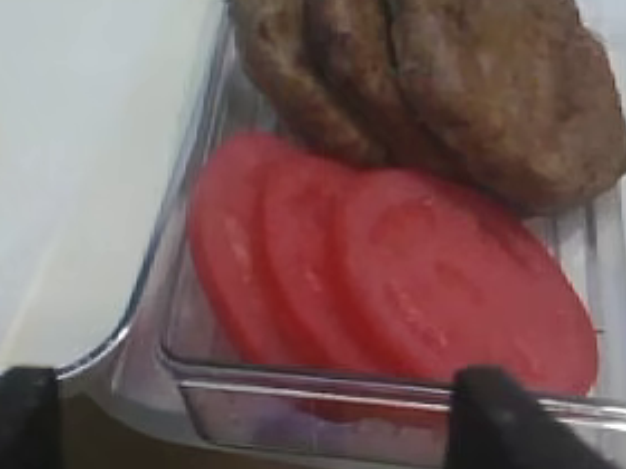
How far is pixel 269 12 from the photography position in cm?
30.6

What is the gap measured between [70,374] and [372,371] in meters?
0.078

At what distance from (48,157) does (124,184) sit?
0.028m

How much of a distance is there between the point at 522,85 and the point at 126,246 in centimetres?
12.7

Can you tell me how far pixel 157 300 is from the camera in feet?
0.887

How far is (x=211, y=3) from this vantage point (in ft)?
1.292

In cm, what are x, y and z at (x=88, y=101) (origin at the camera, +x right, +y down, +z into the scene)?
(-7.6, -4.5, 36.5)

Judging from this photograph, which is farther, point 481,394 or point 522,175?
point 522,175

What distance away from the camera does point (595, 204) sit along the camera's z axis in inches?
13.53

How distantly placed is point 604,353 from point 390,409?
0.082 meters

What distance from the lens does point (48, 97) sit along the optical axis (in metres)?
0.366

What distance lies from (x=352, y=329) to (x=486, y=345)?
40 millimetres

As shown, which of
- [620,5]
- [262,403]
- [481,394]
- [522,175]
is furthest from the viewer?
[620,5]

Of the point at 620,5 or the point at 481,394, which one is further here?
the point at 620,5

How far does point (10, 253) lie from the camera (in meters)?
0.327

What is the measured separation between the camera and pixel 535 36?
33.6cm

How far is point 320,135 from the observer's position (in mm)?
308

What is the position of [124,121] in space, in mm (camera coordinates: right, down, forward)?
(-63, -38, 360)

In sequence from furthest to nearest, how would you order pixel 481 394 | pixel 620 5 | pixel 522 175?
1. pixel 620 5
2. pixel 522 175
3. pixel 481 394

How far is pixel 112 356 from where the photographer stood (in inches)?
11.12

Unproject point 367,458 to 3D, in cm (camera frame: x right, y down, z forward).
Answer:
(1.4, 5.7, 28.1)

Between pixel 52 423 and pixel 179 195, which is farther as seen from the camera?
pixel 179 195

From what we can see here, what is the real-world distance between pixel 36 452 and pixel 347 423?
16.8 centimetres
